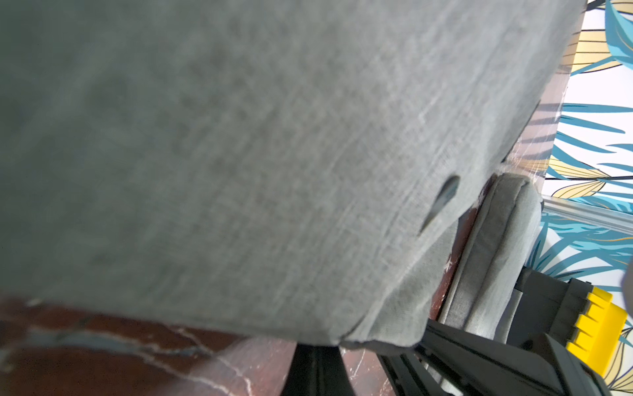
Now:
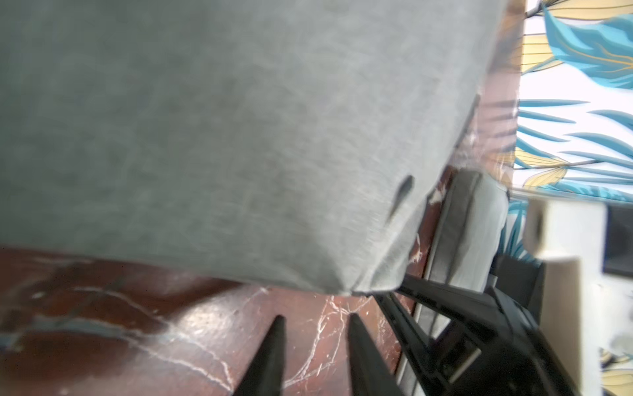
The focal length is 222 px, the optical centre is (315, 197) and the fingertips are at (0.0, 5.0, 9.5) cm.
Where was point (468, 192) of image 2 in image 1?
[512, 200]
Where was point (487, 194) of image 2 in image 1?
[531, 204]
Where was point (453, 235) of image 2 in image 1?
[488, 246]
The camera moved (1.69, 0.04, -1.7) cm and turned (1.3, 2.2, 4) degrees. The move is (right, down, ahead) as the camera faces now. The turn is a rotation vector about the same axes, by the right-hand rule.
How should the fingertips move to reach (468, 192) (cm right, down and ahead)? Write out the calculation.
Match in image 1: (512, 200)
Lens distortion: small
Without the rotation = (512, 200) rotated by (-1.3, -2.2, -4) degrees = (497, 192)
Parallax in x = 497 − 468 = 29 px
Pixels from centre = 497 − 315 = 182 px
Depth = (focal length × move right − pixels from centre × move ahead) ÷ parallax = (222 × 1.69 − 182 × (-1.7)) ÷ 29 = (375.18 − (-309.4)) ÷ 29 = 684.58 ÷ 29 = 23.6 cm
Right of the camera = (x − centre x) × depth ÷ focal length = (468 − 315) × 23.6 ÷ 222 = 16.3 cm
Down from the camera = (y − centre y) × depth ÷ focal length = (192 − 197) × 23.6 ÷ 222 = -0.5 cm
Offset = (right, down, depth) − fingertips = (16.3, -0.5, 23.6) − (0.0, 5.0, 9.5) = (16.3, -5.5, 14.1) cm
If I closed now, would that point be between the fingertips? no
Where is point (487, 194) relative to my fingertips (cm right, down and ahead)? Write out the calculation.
Match in image 1: (531, 204)
Lens distortion: small
Without the rotation = (531, 204) rotated by (-1.3, -2.2, -4) degrees = (515, 194)
Parallax in x = 515 − 487 = 28 px
Pixels from centre = 515 − 315 = 200 px
Depth = (focal length × move right − pixels from centre × move ahead) ÷ parallax = (222 × 1.69 − 200 × (-1.7)) ÷ 28 = (375.18 − (-340)) ÷ 28 = 715.18 ÷ 28 = 25.5 cm
Right of the camera = (x − centre x) × depth ÷ focal length = (487 − 315) × 25.5 ÷ 222 = 19.8 cm
Down from the camera = (y − centre y) × depth ÷ focal length = (194 − 197) × 25.5 ÷ 222 = -0.3 cm
Offset = (right, down, depth) − fingertips = (19.8, -0.3, 25.5) − (0.0, 5.0, 9.5) = (19.8, -5.3, 16.0) cm
If I closed now, would that point be between the fingertips? no
